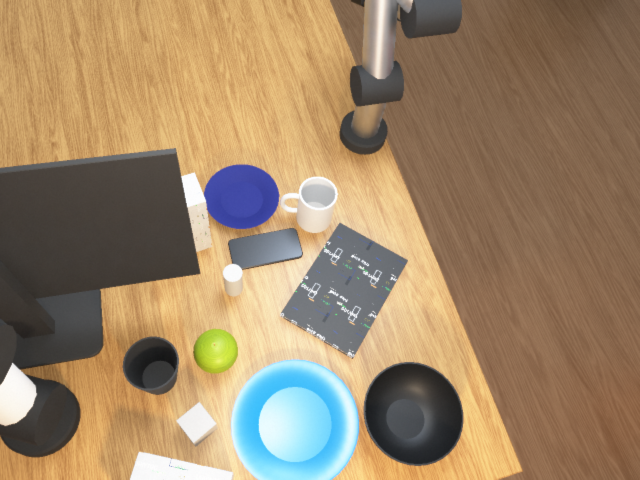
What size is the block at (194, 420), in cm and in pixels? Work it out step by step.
True size ≈ 5.4 cm
Opposite edges: (187, 411), (207, 436)
Size in the image = √((207 - 187)² + (436 - 411)²) = 32 px
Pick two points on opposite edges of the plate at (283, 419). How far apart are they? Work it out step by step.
True size ≈ 22.5 cm
Opposite edges: (232, 419), (358, 419)
Size in the image = 358 - 232 = 126 px
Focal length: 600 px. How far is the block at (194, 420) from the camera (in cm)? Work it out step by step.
Distance from the camera = focal length × true size / size in the image = 600 × 5.4 / 32 = 101.2 cm
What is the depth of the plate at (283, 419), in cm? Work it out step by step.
Distance from the camera = focal length × true size / size in the image = 600 × 22.5 / 126 = 107.1 cm
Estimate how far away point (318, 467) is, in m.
1.05
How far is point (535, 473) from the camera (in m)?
1.90
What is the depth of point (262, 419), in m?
1.08
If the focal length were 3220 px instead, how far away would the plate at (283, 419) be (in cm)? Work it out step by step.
Distance from the camera = focal length × true size / size in the image = 3220 × 22.5 / 126 = 575.0 cm
